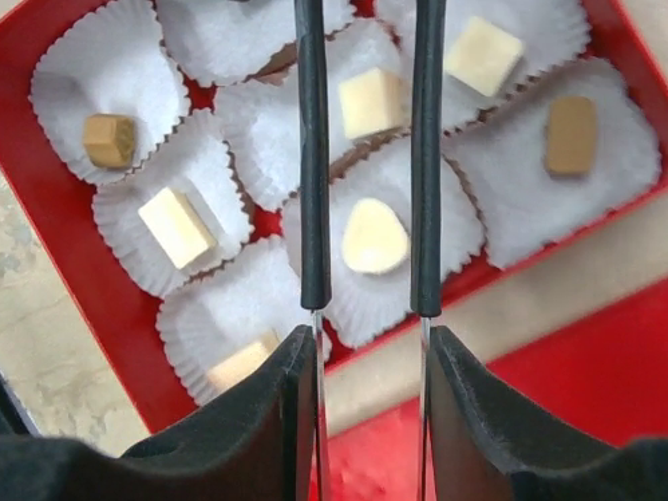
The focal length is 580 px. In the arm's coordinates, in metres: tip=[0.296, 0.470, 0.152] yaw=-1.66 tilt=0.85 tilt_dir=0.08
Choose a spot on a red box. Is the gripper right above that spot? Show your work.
Red box: at (149, 382)
Spot straight below the gripper: (428, 292)
Error right in the picture ≈ -0.122 m
Error up in the picture ≈ -0.040 m
Picture right, in the arm's axes = (cos(yaw), sin(yaw)) = (cos(-1.66), sin(-1.66)) = (-0.089, -0.996)
Picture up, in the arm's axes = (-sin(yaw), cos(yaw)) = (0.996, -0.089)
Move = error right × picture right + error up × picture up = -0.122 × (-0.089, -0.996) + (-0.040) × (0.996, -0.089) = (-0.029, 0.125) m
Target = tip + move = (0.296, 0.470) + (-0.029, 0.125) = (0.267, 0.595) m
Length of the move = √((-0.029)² + 0.125²) = 0.128 m
Lined up (within 0.02 m)? 0.128 ≥ 0.02, so no
